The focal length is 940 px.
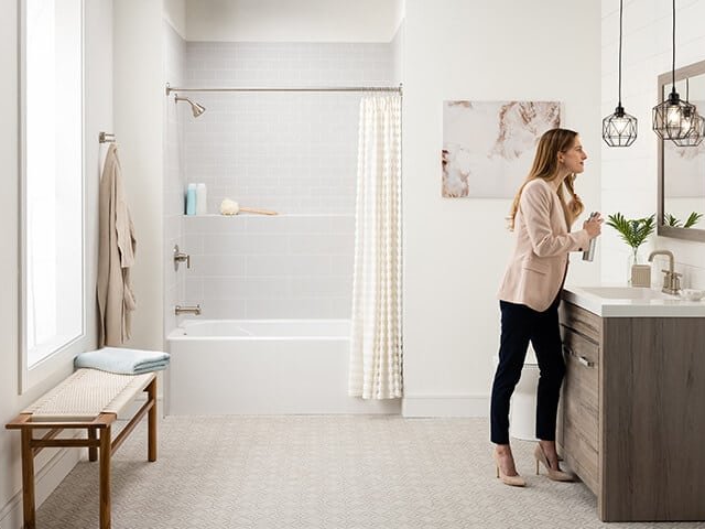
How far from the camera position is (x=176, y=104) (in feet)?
19.7

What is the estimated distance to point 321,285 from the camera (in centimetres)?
660

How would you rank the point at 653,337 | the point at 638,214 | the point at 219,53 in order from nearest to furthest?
the point at 653,337
the point at 638,214
the point at 219,53

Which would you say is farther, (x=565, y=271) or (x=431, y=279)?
(x=431, y=279)

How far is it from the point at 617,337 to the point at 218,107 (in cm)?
375

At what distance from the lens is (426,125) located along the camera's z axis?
548 centimetres

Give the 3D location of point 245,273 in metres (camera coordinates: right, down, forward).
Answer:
(-0.75, 0.07, 6.56)

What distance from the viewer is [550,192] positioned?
4089mm

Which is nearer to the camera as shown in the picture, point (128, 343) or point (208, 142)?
point (128, 343)

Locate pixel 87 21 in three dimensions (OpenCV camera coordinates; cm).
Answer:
(-134, -123, 476)

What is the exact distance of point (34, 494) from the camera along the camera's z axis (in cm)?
377

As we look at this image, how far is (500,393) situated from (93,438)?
1.78 meters

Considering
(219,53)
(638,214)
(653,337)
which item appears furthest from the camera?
(219,53)

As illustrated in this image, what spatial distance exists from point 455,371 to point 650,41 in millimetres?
2153

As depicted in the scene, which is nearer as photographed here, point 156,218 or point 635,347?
point 635,347

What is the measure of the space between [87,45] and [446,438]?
2.77 metres

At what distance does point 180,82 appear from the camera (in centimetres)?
626

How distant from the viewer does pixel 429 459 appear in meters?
4.66

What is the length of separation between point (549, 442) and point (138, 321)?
2538 mm

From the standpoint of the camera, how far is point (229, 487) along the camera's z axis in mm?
4200

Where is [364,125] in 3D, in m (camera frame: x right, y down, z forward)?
(0.07, -0.83, 5.57)

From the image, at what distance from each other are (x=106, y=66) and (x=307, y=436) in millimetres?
2336

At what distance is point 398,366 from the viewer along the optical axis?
18.2 ft
